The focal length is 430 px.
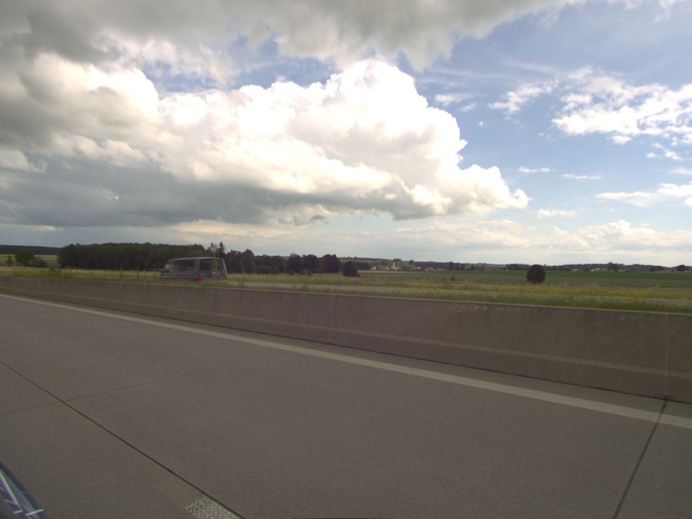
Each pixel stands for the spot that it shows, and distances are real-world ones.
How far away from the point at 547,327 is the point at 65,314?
13.6m

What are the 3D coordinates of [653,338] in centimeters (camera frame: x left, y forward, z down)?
(-341, 482, 86)

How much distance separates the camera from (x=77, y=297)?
16.9 metres

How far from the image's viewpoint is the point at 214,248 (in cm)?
1224

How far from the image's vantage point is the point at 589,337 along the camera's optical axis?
5.26 metres

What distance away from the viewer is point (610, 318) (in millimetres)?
5101

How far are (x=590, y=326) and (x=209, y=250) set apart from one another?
9725mm

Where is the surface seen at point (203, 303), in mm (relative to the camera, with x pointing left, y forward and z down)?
(3637, 10950, 1099)

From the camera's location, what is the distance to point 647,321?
492 cm

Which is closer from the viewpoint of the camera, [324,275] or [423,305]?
[423,305]

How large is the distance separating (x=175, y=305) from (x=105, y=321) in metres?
1.80

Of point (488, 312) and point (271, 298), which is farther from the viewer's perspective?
point (271, 298)

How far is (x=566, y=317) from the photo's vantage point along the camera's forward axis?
5.45m

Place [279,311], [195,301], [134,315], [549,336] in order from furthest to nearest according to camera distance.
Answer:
[134,315]
[195,301]
[279,311]
[549,336]

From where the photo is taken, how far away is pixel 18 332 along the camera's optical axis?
9672 millimetres

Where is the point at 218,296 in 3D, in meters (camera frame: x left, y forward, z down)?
(3.14, 10.56, 0.88)

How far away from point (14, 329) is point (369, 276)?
28.6 meters

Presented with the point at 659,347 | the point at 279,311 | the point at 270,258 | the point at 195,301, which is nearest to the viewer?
the point at 659,347

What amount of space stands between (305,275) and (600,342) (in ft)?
23.9

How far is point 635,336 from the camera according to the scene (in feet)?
16.3

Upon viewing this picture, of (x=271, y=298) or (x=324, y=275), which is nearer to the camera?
(x=271, y=298)

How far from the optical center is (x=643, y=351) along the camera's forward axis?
488 centimetres

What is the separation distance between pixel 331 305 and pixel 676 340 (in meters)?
5.15
